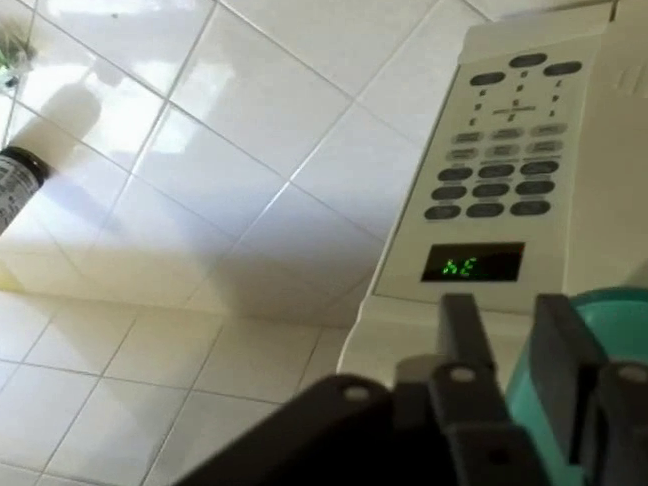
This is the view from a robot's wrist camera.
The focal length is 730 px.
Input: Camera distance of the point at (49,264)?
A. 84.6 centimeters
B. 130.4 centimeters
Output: A.
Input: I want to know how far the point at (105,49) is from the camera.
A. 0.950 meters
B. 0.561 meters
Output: B.
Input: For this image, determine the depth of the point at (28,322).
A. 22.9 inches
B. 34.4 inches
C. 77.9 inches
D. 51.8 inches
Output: B.
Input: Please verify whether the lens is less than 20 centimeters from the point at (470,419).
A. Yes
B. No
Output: A.
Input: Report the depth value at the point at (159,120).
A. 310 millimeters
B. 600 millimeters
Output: B.
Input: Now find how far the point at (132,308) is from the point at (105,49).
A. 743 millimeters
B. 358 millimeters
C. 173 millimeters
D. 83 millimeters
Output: B.
